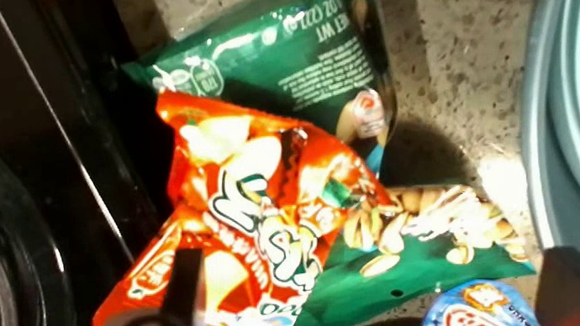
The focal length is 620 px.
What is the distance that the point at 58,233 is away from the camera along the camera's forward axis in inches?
10.78

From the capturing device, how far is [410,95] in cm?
30.0

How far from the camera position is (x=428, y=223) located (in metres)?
0.286

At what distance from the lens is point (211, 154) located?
22.6 centimetres

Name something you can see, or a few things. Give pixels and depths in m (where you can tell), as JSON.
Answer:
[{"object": "big blue bowl", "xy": [576, 231]}, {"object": "orange snack bag", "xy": [257, 218], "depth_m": 0.238}, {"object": "counter", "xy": [463, 16], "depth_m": 0.286}]

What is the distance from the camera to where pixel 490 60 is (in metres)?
0.293

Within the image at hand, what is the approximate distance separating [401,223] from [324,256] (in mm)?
40

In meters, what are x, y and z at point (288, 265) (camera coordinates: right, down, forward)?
(-0.001, 0.041, 0.244)

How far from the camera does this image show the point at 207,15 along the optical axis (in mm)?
286

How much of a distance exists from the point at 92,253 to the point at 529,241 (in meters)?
0.221

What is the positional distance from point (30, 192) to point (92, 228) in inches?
1.22

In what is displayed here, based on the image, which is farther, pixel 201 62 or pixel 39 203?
pixel 39 203

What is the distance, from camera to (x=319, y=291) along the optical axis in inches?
12.30

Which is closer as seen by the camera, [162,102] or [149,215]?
[162,102]

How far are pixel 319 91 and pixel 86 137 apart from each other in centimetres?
9.6

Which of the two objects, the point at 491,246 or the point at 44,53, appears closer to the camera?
the point at 44,53

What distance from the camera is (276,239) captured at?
0.241 meters

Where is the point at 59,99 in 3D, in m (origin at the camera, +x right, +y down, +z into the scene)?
(-0.092, -0.025, 0.244)
